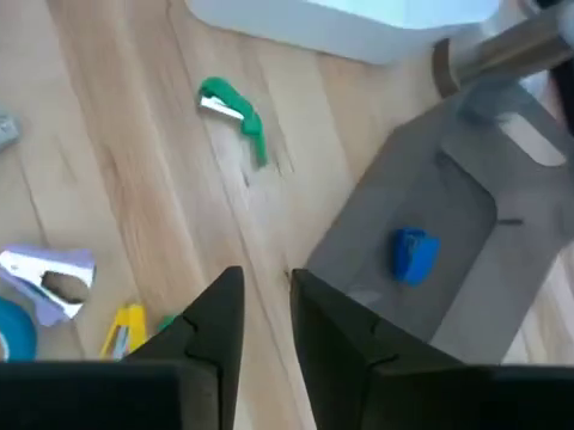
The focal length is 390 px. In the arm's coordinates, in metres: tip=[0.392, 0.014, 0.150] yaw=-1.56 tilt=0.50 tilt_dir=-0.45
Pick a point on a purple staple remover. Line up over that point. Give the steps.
Purple staple remover: at (30, 266)
Where the gripper would land: (191, 262)
Offset right in the picture ≈ -0.098 m
Offset up in the picture ≈ -0.002 m
Picture right, in the arm's axes = (cos(yaw), sin(yaw)) = (cos(-1.56), sin(-1.56)) = (0.011, -1.000)
Picture up, in the arm's axes = (-sin(yaw), cos(yaw)) = (1.000, 0.011)
Move = offset right × picture right + offset up × picture up = -0.098 × (0.011, -1.000) + (-0.002) × (1.000, 0.011) = (-0.003, 0.098) m
New position = tip + move = (0.392, 0.014) + (-0.003, 0.098) = (0.389, 0.112) m
Distance to move = √((-0.003)² + 0.098²) = 0.098 m
Lined up before moving (within 0.02 m)? 0.098 ≥ 0.02, so no
